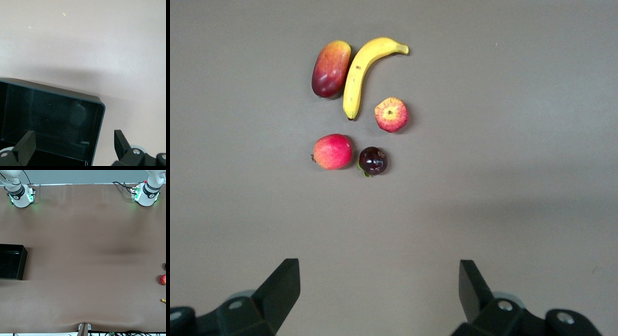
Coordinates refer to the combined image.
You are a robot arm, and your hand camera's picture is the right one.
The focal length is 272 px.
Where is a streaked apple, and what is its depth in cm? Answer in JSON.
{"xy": [392, 115], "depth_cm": 53.0}
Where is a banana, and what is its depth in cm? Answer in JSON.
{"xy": [360, 70], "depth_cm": 55.0}
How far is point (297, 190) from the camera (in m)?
0.63
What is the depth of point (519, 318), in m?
0.10
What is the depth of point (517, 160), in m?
0.57
